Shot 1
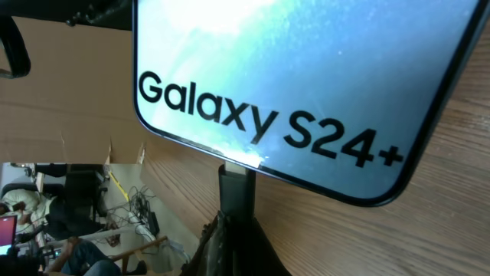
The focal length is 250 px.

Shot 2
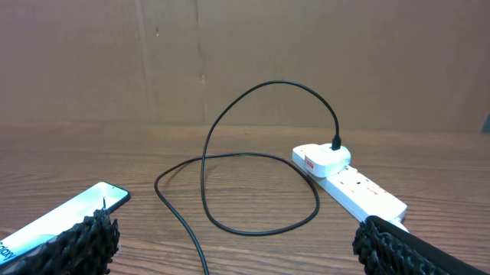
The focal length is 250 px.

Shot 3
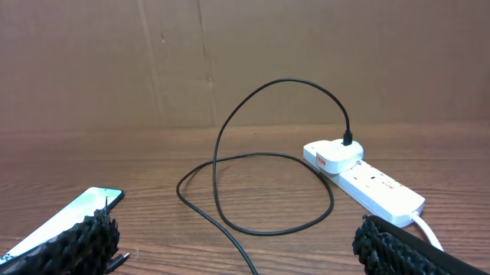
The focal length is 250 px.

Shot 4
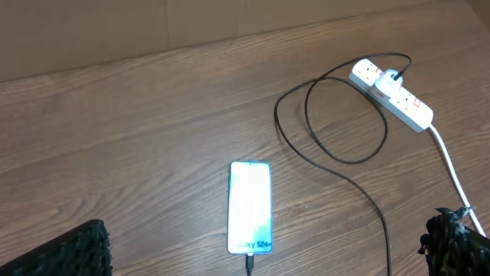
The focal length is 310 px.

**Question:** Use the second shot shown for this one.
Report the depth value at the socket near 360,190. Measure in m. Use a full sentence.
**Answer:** The socket near 360,190 lies at roughly 0.4 meters from the camera.

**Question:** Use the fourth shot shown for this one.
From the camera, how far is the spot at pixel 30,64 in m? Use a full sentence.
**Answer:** As far as I can tell, the spot at pixel 30,64 is 0.6 meters from the camera.

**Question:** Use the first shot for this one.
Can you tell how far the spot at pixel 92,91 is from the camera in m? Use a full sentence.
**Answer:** As far as I can tell, the spot at pixel 92,91 is 0.7 meters from the camera.

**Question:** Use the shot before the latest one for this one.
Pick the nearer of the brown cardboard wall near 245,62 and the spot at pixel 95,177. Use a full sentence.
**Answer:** For the brown cardboard wall near 245,62 versus the spot at pixel 95,177, closer to the camera is the spot at pixel 95,177.

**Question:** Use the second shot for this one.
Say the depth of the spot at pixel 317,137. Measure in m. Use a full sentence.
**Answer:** Measured from the camera, the spot at pixel 317,137 is 0.6 meters away.

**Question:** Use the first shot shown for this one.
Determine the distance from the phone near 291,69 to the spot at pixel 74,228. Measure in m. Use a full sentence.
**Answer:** The distance from the phone near 291,69 to the spot at pixel 74,228 is 3.2 meters.

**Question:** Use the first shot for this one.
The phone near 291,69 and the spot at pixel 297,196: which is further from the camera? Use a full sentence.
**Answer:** Between the spot at pixel 297,196 and the phone near 291,69, the one that lies farther from the camera is the spot at pixel 297,196.

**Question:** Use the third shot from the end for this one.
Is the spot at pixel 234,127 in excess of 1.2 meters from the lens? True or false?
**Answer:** false

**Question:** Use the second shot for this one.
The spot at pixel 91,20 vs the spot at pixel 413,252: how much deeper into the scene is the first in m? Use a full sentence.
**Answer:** Depth-wise, the spot at pixel 91,20 exceeds the spot at pixel 413,252 by 0.5 meters.

